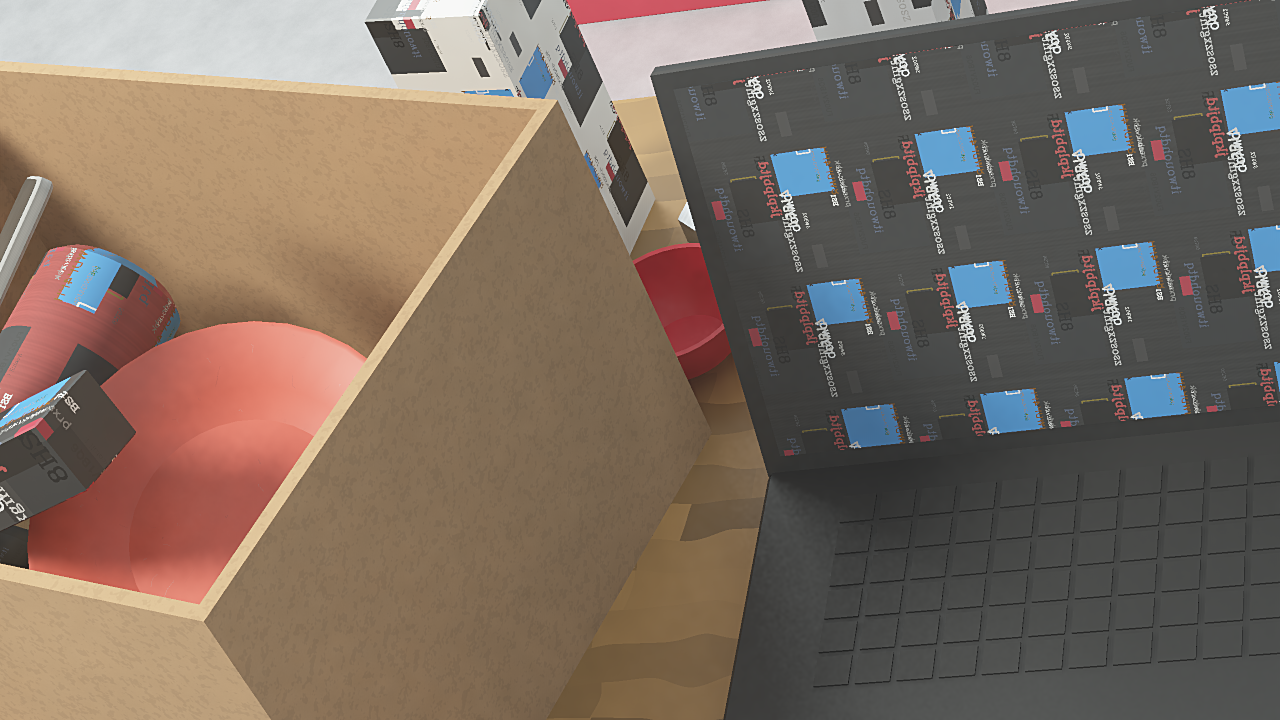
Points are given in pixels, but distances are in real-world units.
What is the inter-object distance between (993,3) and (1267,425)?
178.1 centimetres

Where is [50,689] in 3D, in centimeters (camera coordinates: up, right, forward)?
(-14.1, -25.3, 119.5)

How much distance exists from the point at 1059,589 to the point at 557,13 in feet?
1.35

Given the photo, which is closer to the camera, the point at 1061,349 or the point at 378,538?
the point at 378,538

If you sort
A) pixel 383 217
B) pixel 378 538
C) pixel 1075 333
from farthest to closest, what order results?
pixel 383 217
pixel 1075 333
pixel 378 538

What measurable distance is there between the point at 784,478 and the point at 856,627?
0.349ft

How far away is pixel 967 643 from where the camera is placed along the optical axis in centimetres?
121.2

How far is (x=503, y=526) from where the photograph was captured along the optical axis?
1.23 meters

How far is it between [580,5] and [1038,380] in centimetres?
197.4

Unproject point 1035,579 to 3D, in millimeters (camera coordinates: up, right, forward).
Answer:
(-96, 174, 1223)

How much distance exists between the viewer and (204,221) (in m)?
1.43

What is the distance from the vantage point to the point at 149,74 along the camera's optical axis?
1362 millimetres

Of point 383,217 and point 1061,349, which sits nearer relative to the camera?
point 1061,349

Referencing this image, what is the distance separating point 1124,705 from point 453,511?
11.64 inches

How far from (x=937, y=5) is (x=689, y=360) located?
0.21 metres

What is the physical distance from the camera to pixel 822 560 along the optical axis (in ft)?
4.18

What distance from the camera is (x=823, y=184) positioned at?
4.066 ft

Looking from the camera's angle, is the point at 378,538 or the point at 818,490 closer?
the point at 378,538

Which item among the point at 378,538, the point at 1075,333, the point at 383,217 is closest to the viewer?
the point at 378,538

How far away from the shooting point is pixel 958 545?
49.36 inches

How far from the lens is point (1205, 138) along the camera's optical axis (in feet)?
3.88

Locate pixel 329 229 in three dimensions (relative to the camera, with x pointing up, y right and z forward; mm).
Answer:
(65, -154, 1383)

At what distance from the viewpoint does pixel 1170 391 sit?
1247 millimetres
